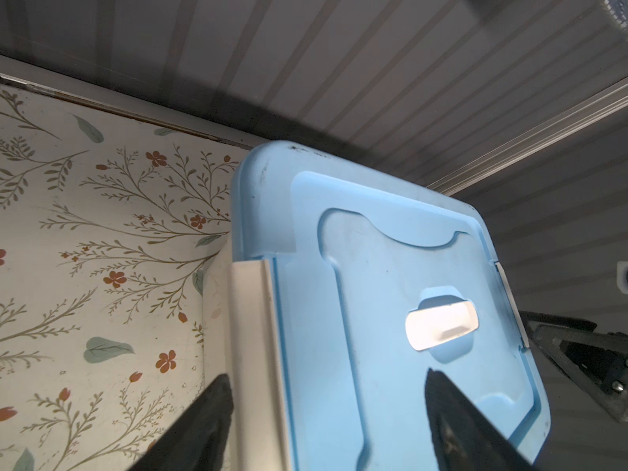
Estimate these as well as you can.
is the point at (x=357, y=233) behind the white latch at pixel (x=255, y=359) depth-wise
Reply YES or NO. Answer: YES.
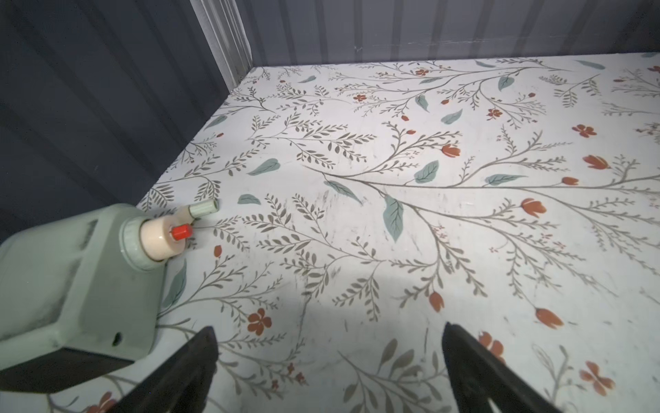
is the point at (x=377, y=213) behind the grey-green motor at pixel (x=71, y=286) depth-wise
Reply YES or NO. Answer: YES.
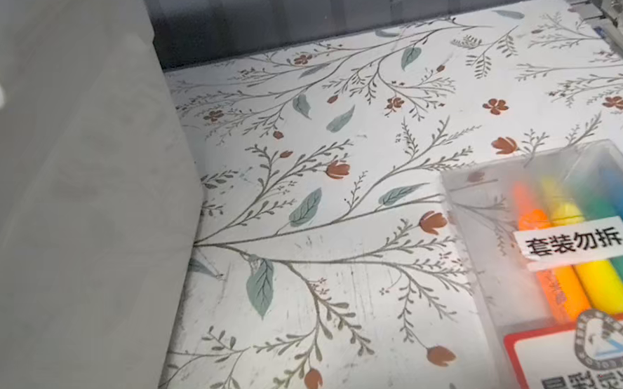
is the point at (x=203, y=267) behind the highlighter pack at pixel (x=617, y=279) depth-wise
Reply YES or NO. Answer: YES.
